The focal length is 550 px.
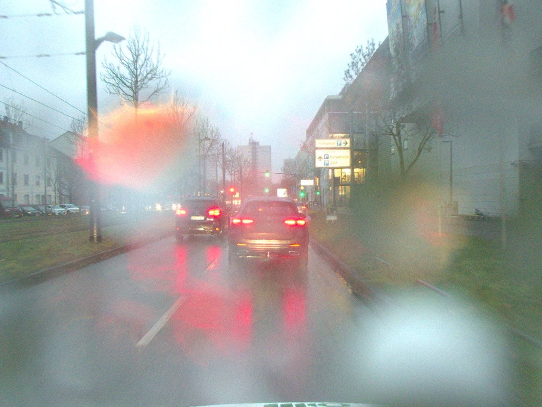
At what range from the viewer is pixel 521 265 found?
11.0 m

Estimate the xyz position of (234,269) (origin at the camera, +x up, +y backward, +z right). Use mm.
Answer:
(-1343, -11672, -767)

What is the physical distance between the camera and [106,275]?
37.0ft

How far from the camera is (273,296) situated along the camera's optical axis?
38.3 ft

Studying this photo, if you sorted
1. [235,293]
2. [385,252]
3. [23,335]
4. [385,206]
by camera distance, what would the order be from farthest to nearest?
[385,206] → [385,252] → [235,293] → [23,335]

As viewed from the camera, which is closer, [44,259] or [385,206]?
[44,259]

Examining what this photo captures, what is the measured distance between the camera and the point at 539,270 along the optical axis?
33.2 feet

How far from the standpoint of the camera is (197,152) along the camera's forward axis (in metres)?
49.5

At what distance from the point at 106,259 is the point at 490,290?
982 cm

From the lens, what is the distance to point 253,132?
102ft

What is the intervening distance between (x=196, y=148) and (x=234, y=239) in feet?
127

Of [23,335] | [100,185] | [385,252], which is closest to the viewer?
[23,335]

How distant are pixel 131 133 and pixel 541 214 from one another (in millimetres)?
23599

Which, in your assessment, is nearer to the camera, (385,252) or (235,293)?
(235,293)

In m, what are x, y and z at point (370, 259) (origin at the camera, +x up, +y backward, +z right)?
(-1.21, -12.26, 2.22)

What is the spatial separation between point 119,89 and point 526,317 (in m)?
20.2

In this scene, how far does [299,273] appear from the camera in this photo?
11718mm

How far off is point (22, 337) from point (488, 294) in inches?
243

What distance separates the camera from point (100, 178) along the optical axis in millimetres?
17174

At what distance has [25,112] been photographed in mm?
37154

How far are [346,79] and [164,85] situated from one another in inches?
322

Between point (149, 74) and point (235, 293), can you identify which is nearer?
point (235, 293)

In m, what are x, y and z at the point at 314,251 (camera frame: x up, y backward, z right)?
(-0.98, -11.80, 0.94)
